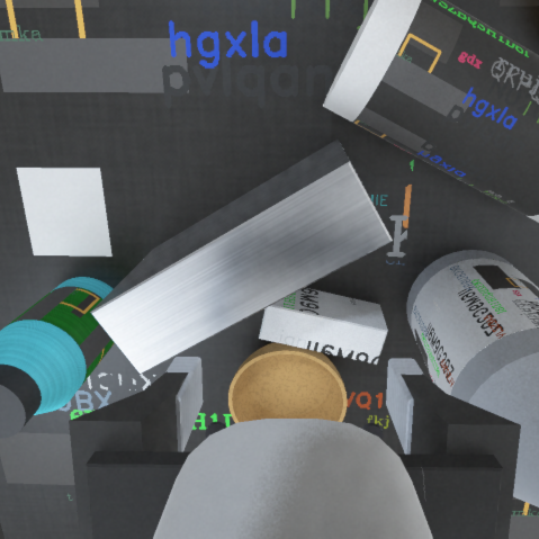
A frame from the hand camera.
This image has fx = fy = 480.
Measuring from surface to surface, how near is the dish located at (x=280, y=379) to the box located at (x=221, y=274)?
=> about 4.3 cm
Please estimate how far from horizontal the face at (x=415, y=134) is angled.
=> about 48 degrees
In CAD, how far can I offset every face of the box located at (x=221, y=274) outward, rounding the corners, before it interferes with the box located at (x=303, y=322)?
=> about 1.6 cm
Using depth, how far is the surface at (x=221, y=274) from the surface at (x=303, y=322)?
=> about 7.7 cm
